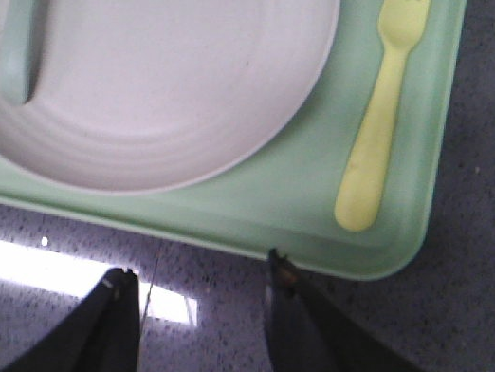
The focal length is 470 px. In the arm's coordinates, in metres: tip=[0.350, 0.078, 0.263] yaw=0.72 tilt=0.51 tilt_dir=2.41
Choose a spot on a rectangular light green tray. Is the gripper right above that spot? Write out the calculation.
Rectangular light green tray: at (273, 201)
Spot straight below the gripper: (219, 266)
Offset right in the image ≈ 0.031 m
Offset up in the image ≈ 0.035 m
Image right, in the arm's axes = (cos(yaw), sin(yaw)) = (cos(0.72), sin(0.72)) = (0.752, 0.659)
Image up, in the arm's axes = (-sin(yaw), cos(yaw)) = (-0.659, 0.752)
Move = offset right × image right + offset up × image up = 0.031 × (0.752, 0.659) + 0.035 × (-0.659, 0.752) = (0.000, 0.047) m
Goal = tip + move = (0.350, 0.078) + (0.000, 0.047) = (0.350, 0.125) m
Distance to move = √(0.000² + 0.047²) = 0.047 m
Lined up (within 0.02 m)? 0.047 ≥ 0.02, so no
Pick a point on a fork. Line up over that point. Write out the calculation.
Fork: at (404, 13)
Spot straight below the gripper: (219, 266)
Offset right in the image ≈ 0.108 m
Offset up in the image ≈ 0.138 m
Image right, in the arm's axes = (cos(yaw), sin(yaw)) = (cos(0.72), sin(0.72)) = (0.752, 0.659)
Image up, in the arm's axes = (-sin(yaw), cos(yaw)) = (-0.659, 0.752)
Move = offset right × image right + offset up × image up = 0.108 × (0.752, 0.659) + 0.138 × (-0.659, 0.752) = (-0.010, 0.175) m
Goal = tip + move = (0.350, 0.078) + (-0.010, 0.175) = (0.340, 0.253) m
Distance to move = √((-0.010)² + 0.175²) = 0.175 m
Already lined up (within 0.02 m)? 0.175 ≥ 0.02, so no
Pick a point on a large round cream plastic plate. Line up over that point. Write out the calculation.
Large round cream plastic plate: at (180, 58)
Spot straight below the gripper: (219, 266)
Offset right in the image ≈ -0.018 m
Offset up in the image ≈ 0.120 m
Image right, in the arm's axes = (cos(yaw), sin(yaw)) = (cos(0.72), sin(0.72)) = (0.752, 0.659)
Image up, in the arm's axes = (-sin(yaw), cos(yaw)) = (-0.659, 0.752)
Move = offset right × image right + offset up × image up = -0.018 × (0.752, 0.659) + 0.120 × (-0.659, 0.752) = (-0.093, 0.078) m
Goal = tip + move = (0.350, 0.078) + (-0.093, 0.078) = (0.257, 0.156) m
Distance to move = √((-0.093)² + 0.078²) = 0.121 m
Already lined up (within 0.02 m)? 0.121 ≥ 0.02, so no
